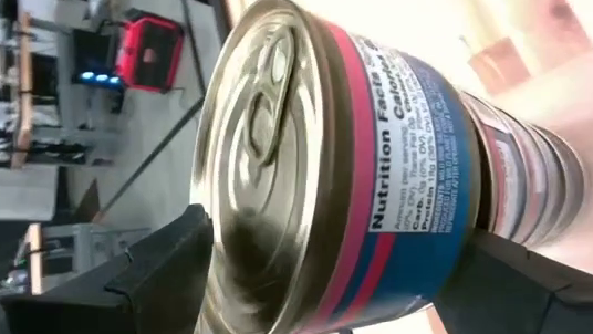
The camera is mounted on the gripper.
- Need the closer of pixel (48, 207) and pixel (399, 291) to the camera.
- Pixel (399, 291).
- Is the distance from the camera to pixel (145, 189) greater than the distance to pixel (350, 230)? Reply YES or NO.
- YES.
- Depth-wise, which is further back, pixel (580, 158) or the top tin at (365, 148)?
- Pixel (580, 158).
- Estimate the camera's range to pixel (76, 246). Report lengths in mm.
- 2522 mm.
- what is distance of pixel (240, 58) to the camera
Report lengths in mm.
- 104 mm.
